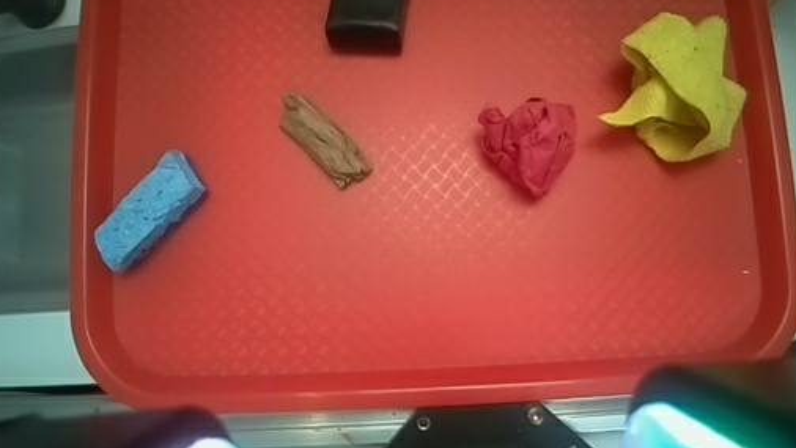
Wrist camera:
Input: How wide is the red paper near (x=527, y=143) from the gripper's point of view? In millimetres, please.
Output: 50 mm
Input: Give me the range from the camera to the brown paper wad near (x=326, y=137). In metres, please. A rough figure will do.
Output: 0.29 m
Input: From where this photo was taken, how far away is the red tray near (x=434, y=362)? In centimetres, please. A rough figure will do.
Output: 29 cm
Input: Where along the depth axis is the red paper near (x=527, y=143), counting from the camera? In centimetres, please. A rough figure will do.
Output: 27 cm
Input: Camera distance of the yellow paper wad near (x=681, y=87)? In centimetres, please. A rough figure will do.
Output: 27 cm
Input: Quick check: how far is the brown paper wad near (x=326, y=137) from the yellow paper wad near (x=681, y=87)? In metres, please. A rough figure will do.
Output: 0.19 m
